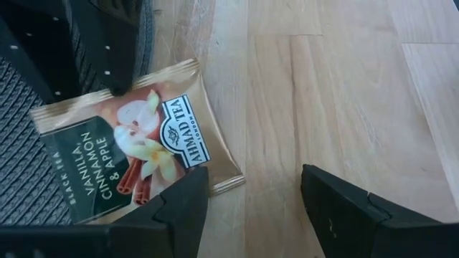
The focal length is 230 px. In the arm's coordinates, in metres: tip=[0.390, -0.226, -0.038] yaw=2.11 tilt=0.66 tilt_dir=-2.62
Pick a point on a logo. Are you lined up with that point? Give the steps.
Logo: pixel (182, 139)
Going straight down, the gripper lands at: (251, 174)
Offset right in the image ≈ -0.034 m
Offset up in the image ≈ 0.016 m
Image right, in the arm's axes = (cos(yaw), sin(yaw)) = (cos(2.11), sin(2.11)) = (-0.513, 0.858)
Image up, in the arm's axes = (-sin(yaw), cos(yaw)) = (-0.858, -0.513)
Move = offset right * image right + offset up * image up = -0.034 * (-0.513, 0.858) + 0.016 * (-0.858, -0.513) = (0.004, -0.037) m
Target = tip + move = (0.390, -0.226) + (0.004, -0.037) = (0.394, -0.263) m
Distance to move = sqrt(0.004^2 + (-0.037)^2) = 0.037 m
Lined up (within 0.02 m)? 0.037 >= 0.02, so no
